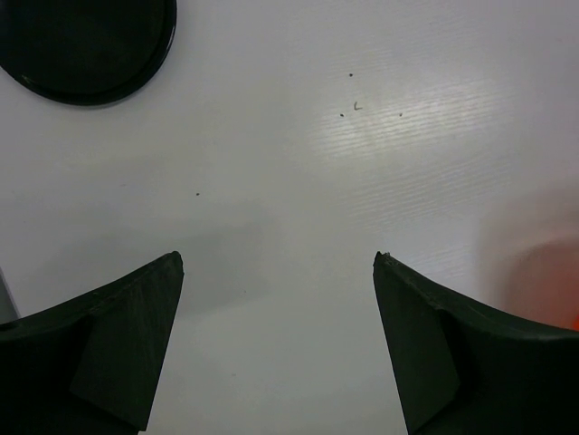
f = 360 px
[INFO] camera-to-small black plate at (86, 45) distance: 28 cm
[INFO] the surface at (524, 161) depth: 33 cm
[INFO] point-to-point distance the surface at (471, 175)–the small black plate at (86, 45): 35 cm
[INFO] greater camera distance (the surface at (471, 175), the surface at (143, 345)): the surface at (471, 175)
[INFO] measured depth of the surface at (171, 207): 31 cm
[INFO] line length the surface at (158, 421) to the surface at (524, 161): 43 cm
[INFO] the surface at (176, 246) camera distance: 32 cm
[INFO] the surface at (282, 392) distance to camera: 35 cm
